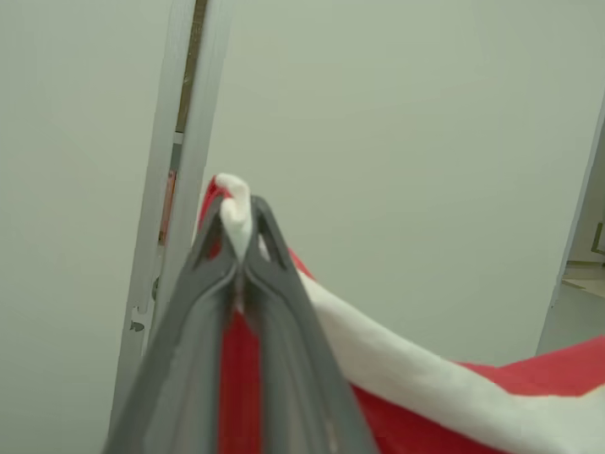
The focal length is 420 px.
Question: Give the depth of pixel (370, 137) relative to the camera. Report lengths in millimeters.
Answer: It's about 729 mm away.

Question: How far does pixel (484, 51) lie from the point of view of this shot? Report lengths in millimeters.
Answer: Depth: 826 mm.

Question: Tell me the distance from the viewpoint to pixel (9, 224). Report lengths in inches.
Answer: Depth: 17.9 in.

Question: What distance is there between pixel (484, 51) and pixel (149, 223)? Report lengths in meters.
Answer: Approximately 0.703 m.

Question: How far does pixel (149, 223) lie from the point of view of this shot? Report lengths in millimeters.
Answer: Maybe 556 mm.

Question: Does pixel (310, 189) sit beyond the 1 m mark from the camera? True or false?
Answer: False

